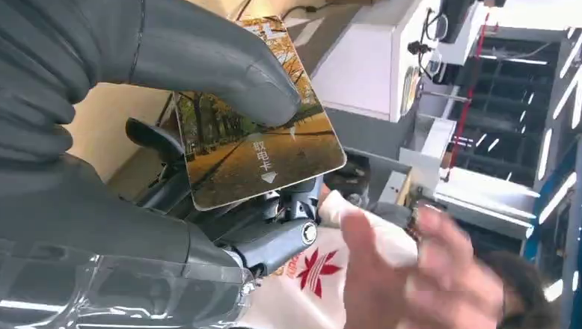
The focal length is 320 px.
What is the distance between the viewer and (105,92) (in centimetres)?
40.4

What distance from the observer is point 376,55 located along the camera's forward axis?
60.3 centimetres

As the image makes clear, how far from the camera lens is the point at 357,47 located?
1.998 ft

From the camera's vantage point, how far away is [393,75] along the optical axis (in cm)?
61.6

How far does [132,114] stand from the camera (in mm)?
444

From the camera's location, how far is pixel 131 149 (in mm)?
461

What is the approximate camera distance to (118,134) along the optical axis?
43.6 centimetres

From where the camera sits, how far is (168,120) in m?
0.489

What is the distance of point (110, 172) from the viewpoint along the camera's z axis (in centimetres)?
44.2
